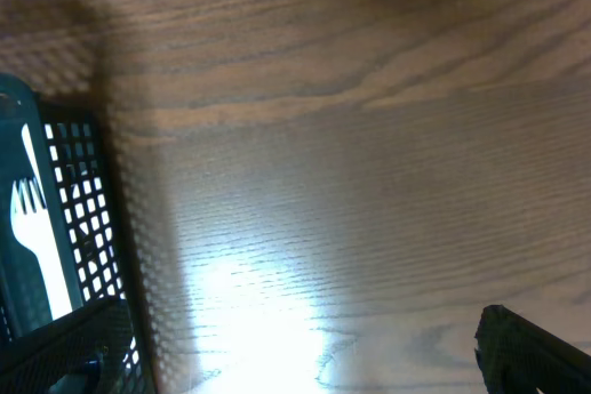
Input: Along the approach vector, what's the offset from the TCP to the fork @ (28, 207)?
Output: approx. 16.7 cm
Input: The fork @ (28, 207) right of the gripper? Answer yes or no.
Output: no
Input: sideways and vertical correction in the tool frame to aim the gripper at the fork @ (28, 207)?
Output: 20.0 cm to the left; 4.9 cm down
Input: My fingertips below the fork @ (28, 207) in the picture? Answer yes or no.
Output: yes
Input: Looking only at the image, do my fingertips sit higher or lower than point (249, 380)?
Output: higher
